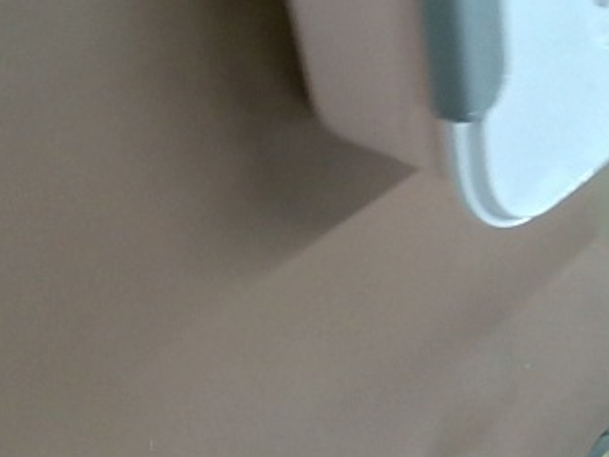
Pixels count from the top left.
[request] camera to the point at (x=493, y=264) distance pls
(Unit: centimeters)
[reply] About 70.5 centimeters.
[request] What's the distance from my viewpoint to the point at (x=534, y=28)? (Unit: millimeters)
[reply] Estimated at 367 millimeters.
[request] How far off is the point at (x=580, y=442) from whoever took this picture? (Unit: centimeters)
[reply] Roughly 98.0 centimeters from the viewpoint.
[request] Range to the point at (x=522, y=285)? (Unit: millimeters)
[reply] Approximately 756 millimeters.
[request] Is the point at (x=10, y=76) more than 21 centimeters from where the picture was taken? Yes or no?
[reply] yes
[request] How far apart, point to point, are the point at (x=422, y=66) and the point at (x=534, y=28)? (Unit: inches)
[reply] Estimated: 2.5 inches.
